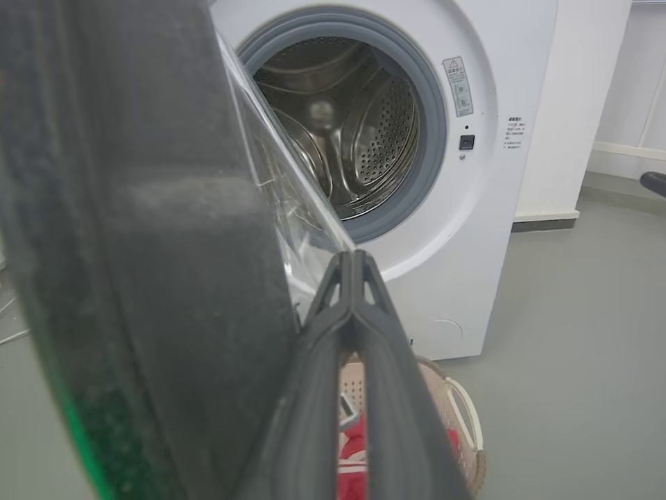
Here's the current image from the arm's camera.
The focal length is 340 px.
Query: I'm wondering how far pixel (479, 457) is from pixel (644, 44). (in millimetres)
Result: 1834 millimeters
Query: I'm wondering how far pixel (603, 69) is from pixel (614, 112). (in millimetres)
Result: 618 millimeters
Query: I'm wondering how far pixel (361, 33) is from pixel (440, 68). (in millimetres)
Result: 120 millimeters
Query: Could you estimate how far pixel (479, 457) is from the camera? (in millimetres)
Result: 416 millimeters
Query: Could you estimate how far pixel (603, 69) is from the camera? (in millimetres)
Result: 985 millimeters
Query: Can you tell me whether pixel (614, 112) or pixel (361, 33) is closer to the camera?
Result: Pixel (361, 33)
